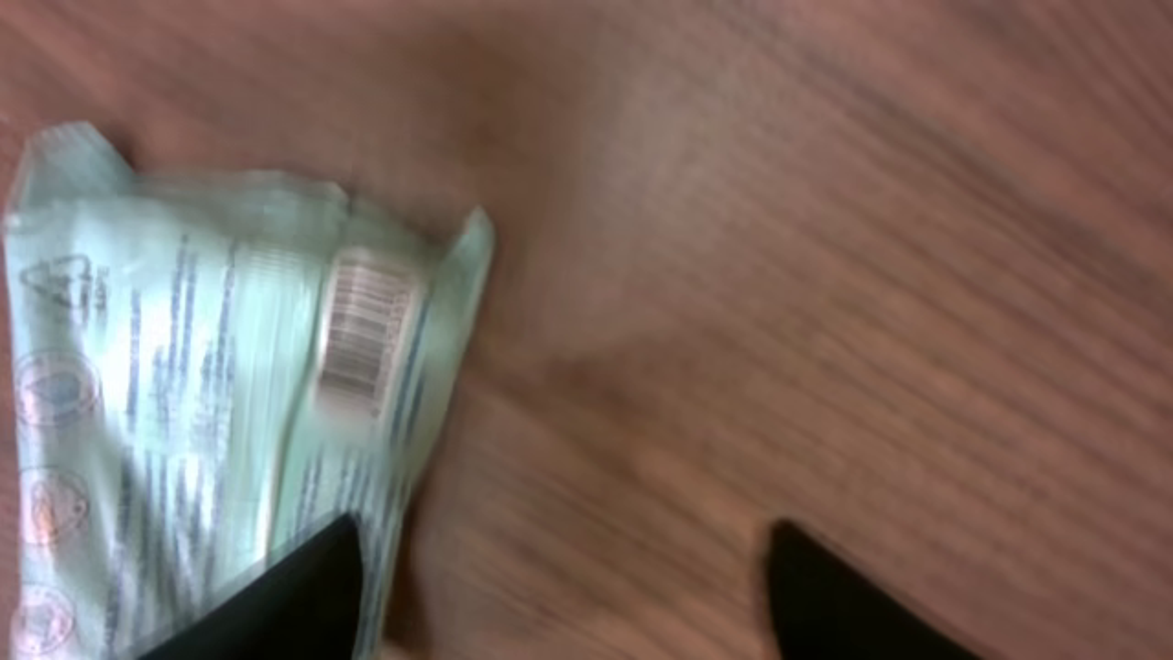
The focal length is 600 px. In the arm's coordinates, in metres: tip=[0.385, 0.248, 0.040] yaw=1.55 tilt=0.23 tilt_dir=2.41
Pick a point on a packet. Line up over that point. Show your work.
Packet: at (184, 422)
Spot straight below the gripper: (552, 431)
Error right in the image: about -0.074 m
Error up in the image: about 0.010 m
Image right, in the arm's axes = (cos(yaw), sin(yaw)) = (cos(1.55), sin(1.55)) = (0.021, 1.000)
Image up, in the arm's axes = (-sin(yaw), cos(yaw)) = (-1.000, 0.021)
Move = error right * image right + error up * image up = -0.074 * (0.021, 1.000) + 0.010 * (-1.000, 0.021) = (-0.012, -0.074) m
Target = tip + move = (0.385, 0.248) + (-0.012, -0.074) = (0.373, 0.174) m
Length of the move = sqrt((-0.012)^2 + (-0.074)^2) = 0.075 m
Lined up before moving (within 0.02 m)? 0.075 >= 0.02, so no
